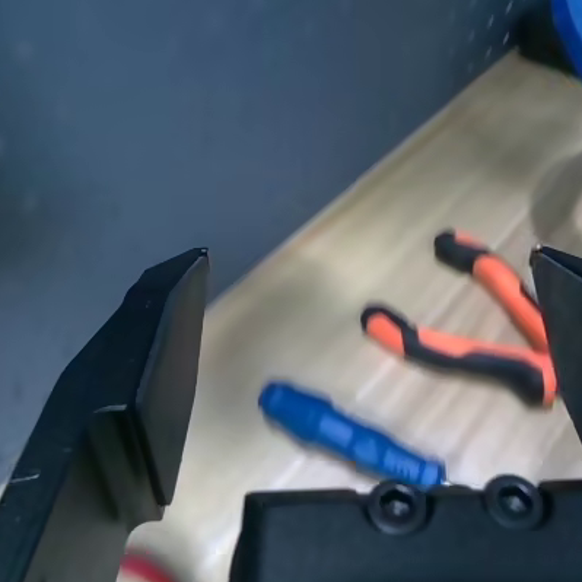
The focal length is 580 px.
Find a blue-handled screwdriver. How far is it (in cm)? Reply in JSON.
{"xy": [305, 414], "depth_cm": 24.5}
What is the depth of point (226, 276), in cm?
31.0
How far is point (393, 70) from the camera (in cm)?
34.5
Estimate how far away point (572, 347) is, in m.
0.110
